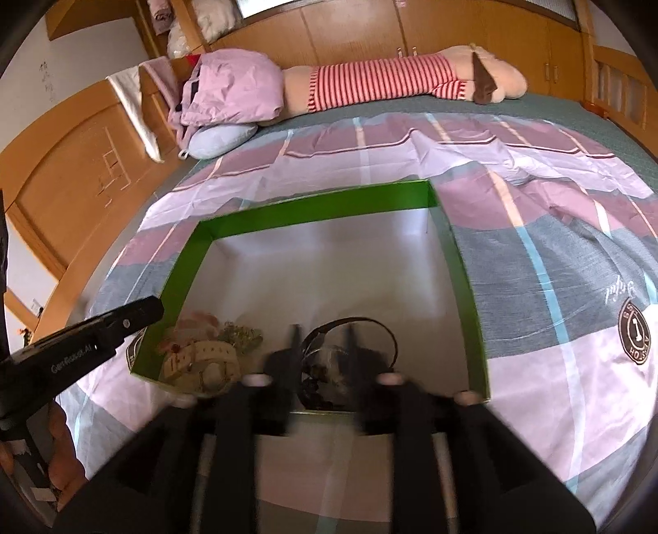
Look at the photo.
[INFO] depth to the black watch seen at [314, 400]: 0.171 m.
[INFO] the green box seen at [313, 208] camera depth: 0.262 m.
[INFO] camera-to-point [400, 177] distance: 0.363 m.
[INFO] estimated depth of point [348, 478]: 0.140 m.
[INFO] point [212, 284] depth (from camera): 0.304 m.
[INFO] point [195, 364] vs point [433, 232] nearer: Point [195, 364].
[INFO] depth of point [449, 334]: 0.193 m.
